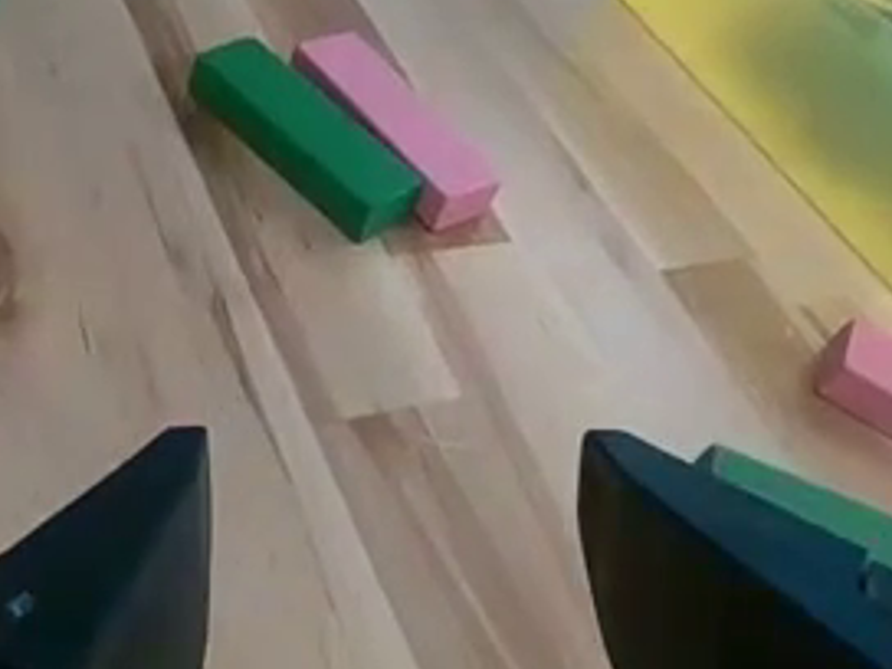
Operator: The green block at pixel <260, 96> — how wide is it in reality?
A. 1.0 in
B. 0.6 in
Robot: A.
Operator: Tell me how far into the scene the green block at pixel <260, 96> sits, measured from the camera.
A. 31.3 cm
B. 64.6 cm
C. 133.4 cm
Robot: A.
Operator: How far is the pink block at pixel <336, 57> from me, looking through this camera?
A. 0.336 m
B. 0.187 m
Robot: A.
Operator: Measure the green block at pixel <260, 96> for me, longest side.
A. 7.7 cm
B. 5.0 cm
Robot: A.
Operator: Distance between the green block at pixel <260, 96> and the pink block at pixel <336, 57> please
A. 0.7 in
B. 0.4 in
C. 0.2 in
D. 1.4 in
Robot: D.
